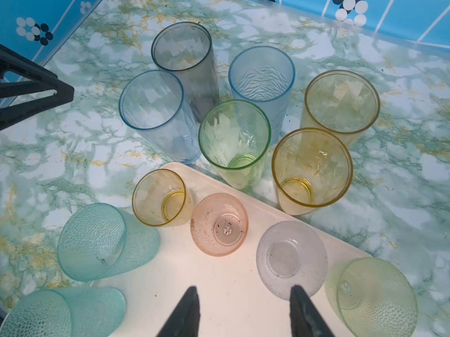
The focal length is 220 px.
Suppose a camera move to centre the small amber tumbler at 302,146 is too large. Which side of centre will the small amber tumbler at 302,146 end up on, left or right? Left.
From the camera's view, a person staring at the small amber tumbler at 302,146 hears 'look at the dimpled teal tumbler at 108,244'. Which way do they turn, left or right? Left.
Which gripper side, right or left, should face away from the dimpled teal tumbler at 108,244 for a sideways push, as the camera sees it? Right.
